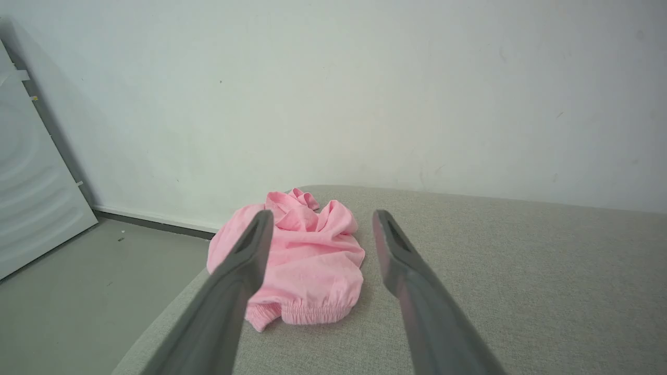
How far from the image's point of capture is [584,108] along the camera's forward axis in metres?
0.416

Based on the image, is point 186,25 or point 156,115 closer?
point 186,25

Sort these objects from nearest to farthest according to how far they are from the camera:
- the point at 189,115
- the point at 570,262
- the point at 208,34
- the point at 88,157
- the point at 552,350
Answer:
the point at 552,350 → the point at 570,262 → the point at 208,34 → the point at 189,115 → the point at 88,157

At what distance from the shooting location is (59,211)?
3.086 feet

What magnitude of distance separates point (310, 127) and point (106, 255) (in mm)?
964

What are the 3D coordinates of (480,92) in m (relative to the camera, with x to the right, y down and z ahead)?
(0.265, -0.156, 0.450)

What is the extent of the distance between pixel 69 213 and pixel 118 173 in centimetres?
28.3

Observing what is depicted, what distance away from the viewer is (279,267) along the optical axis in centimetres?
26.0

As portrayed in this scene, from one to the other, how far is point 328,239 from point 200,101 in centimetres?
57.0

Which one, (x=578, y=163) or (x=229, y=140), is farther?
(x=229, y=140)

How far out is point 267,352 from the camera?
242mm

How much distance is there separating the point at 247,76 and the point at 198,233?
677 mm

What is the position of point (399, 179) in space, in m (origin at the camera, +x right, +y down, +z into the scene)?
(0.154, -0.001, 0.583)

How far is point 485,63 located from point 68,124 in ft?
4.395

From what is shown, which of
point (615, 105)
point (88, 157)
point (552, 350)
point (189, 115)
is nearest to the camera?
point (552, 350)

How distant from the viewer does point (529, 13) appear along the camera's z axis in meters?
0.377

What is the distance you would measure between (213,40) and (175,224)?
734mm

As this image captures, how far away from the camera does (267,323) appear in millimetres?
251

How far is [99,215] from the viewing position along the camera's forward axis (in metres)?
1.160

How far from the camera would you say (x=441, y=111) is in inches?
19.07

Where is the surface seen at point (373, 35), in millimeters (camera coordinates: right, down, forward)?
(76, -260, 457)

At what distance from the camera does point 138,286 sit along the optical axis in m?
0.789
